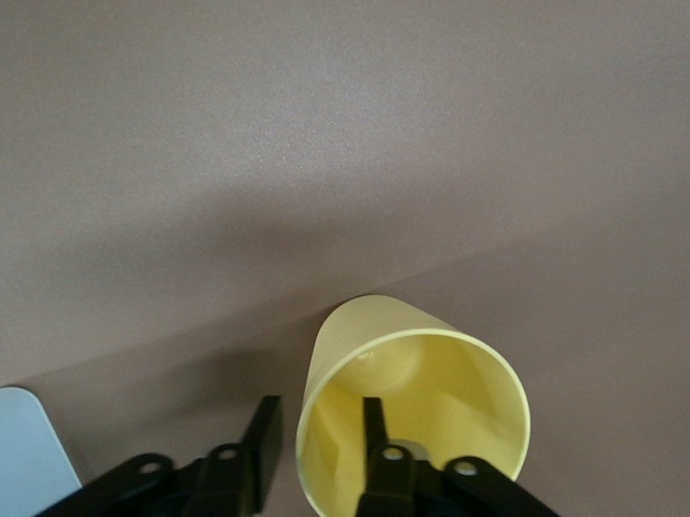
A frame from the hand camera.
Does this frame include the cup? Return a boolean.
True
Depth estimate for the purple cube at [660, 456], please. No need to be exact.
I can't see the purple cube here.
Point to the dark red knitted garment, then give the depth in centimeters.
There isn't a dark red knitted garment in this view.
